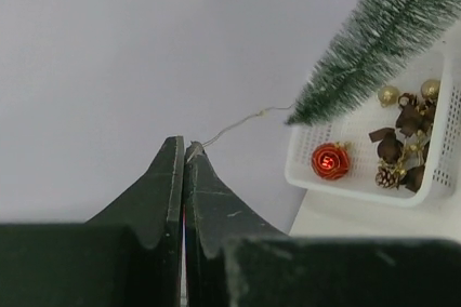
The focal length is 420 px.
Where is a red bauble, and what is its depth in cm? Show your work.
Position in the image: (329, 159)
Edges: (312, 162), (350, 162)
Size in pixels = 350 - 312 = 38 px
Physical size: about 7.4 cm
Distance = focal length * physical size / size in pixels = 420 * 7.4 / 38 = 81.8 cm
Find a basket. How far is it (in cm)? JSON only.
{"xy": [351, 129], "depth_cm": 90.8}
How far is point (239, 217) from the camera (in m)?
0.082
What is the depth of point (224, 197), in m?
0.093
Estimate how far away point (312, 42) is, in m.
0.932
